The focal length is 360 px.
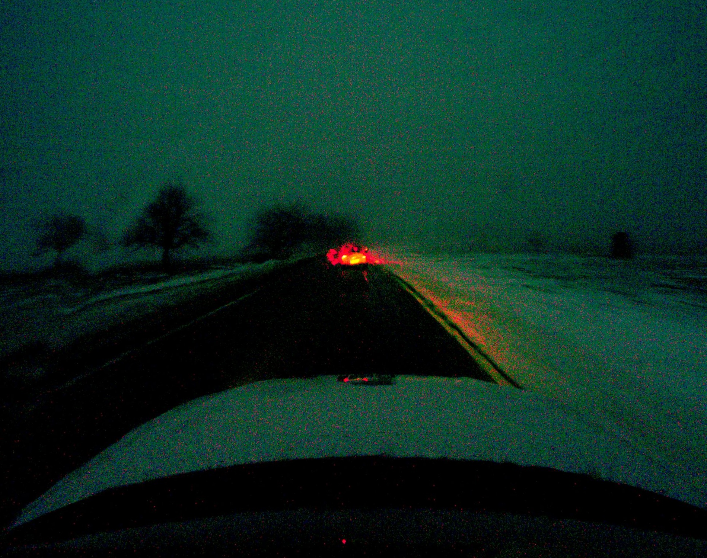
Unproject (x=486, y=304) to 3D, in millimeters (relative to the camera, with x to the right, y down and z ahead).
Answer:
(3220, 584, 8732)

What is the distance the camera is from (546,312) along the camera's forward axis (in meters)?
8.21

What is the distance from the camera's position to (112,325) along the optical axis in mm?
6987

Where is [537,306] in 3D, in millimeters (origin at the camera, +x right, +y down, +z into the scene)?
(4509, 628, 8829)

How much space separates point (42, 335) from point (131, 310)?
2.15m

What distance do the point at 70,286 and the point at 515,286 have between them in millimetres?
19980

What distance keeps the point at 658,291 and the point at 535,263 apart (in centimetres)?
1476

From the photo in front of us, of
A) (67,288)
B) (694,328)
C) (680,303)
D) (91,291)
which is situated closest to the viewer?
(694,328)

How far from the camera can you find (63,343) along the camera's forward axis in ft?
19.1

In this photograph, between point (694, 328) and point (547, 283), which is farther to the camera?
point (547, 283)

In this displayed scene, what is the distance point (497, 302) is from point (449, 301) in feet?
4.51

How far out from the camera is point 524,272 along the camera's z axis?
1861 centimetres

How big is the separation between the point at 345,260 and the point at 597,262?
18.4m

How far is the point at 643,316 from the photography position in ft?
25.7

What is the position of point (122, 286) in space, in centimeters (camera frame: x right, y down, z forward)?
(-1091, 27, 1759)

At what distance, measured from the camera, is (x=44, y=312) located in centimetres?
967

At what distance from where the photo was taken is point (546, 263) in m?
25.2

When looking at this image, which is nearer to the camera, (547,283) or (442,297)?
(442,297)

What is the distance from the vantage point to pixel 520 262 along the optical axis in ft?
89.4

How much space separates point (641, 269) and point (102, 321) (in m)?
23.3

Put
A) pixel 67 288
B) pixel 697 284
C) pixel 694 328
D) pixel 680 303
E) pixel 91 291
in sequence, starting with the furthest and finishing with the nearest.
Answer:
pixel 67 288 → pixel 91 291 → pixel 697 284 → pixel 680 303 → pixel 694 328

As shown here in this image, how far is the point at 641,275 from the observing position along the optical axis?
53.9ft

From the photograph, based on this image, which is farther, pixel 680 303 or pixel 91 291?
pixel 91 291
